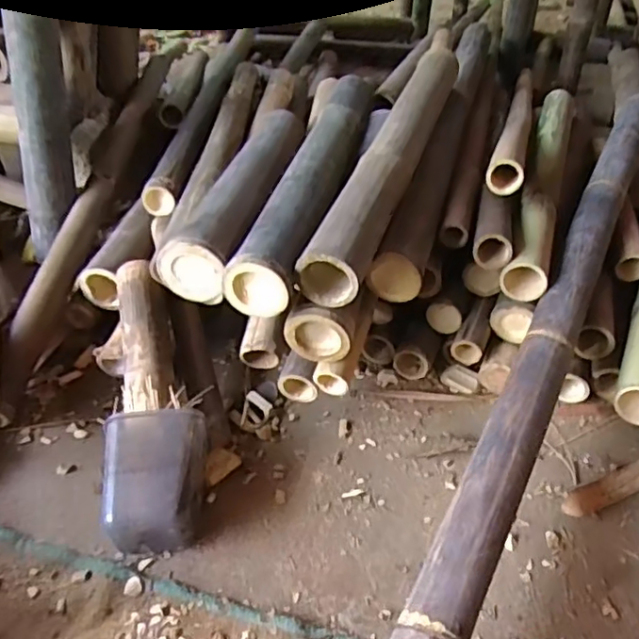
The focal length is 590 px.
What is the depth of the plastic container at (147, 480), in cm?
66.7
